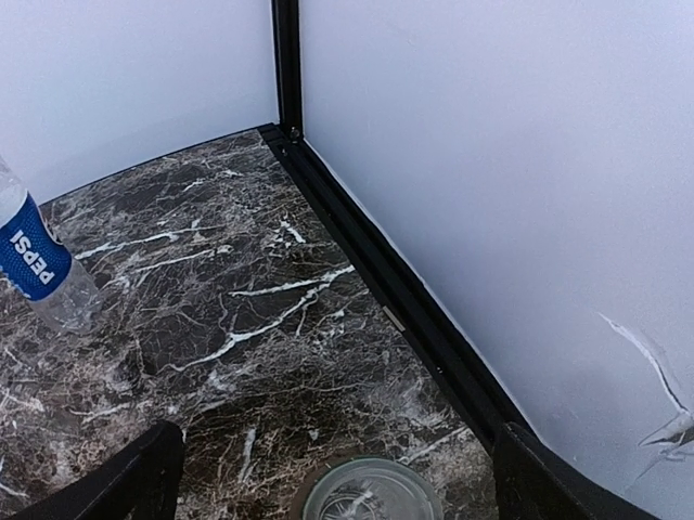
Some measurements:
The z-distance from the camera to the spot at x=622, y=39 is 12.3 cm.
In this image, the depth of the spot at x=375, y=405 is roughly 26.4 cm.
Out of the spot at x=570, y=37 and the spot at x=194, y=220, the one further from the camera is the spot at x=194, y=220.
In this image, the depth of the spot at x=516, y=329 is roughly 27.7 cm.
